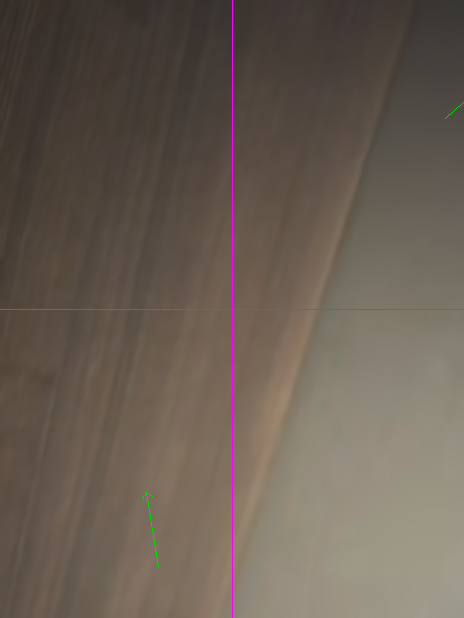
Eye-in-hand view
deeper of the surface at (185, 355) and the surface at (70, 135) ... The surface at (185, 355)
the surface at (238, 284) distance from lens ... 51.0cm
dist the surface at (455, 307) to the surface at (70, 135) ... 33.0cm
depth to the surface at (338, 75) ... 54.0cm
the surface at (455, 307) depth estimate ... 58.1cm
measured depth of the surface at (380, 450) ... 59.8cm
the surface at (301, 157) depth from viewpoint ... 53.1cm
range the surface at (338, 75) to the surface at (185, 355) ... 20.9cm
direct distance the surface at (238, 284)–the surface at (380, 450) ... 18.4cm
